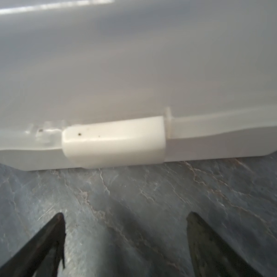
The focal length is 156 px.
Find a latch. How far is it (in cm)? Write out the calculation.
Location: (114, 143)
Edge pixels: (62, 150), (165, 138)
Span in pixels = sqrt((165 - 62)^2 + (150 - 138)^2) = 104 px
True span: about 4.7 cm
Distance = focal length * true span / span in pixels = 156 * 4.7 / 104 = 7.1 cm
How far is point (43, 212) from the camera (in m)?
0.14
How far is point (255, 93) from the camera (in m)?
0.06
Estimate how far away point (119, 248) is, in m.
0.12
